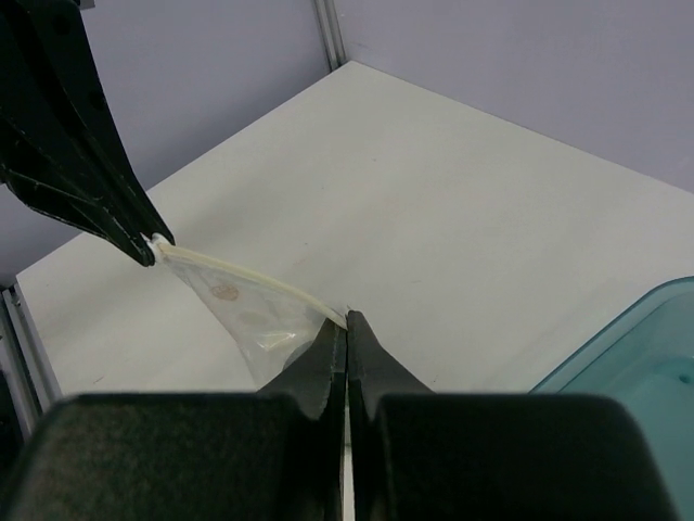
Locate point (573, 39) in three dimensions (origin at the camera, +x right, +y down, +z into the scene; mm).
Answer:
(264, -268, 500)

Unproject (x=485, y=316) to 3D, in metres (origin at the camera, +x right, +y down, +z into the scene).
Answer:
(0.145, 0.056, 0.460)

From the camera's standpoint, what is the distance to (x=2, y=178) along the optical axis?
217mm

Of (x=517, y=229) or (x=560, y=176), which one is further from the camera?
(x=560, y=176)

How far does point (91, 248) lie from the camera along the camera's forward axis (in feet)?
2.151

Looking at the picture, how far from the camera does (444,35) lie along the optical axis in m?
0.643

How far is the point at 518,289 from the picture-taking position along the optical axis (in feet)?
1.548

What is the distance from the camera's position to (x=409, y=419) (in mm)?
33

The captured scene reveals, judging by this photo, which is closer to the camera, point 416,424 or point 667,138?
point 416,424

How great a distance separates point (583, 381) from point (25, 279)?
29.83 inches

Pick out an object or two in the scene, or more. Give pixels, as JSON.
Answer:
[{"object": "bag", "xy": [255, 318]}, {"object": "zipper", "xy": [245, 271]}]

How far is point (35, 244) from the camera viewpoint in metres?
0.691

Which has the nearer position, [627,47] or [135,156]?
[627,47]

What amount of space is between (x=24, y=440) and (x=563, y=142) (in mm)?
774

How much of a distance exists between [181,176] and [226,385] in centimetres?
41.5

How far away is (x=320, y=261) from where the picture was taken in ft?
1.816

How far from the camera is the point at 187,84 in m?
0.718

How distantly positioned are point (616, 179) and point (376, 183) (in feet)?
1.030
